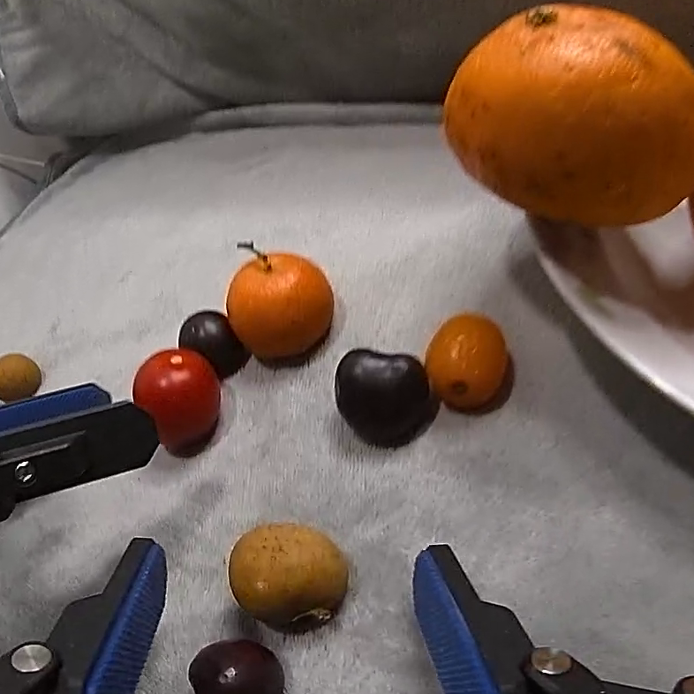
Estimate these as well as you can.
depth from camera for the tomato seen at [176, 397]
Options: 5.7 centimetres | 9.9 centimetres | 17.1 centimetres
17.1 centimetres

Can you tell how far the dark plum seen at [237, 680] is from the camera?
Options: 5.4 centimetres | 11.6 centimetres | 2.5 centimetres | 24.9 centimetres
11.6 centimetres

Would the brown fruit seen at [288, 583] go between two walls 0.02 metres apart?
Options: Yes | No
No

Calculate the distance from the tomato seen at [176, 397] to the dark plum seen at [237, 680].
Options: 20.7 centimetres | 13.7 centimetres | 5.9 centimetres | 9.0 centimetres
9.0 centimetres

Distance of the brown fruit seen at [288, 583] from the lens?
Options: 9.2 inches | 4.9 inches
4.9 inches

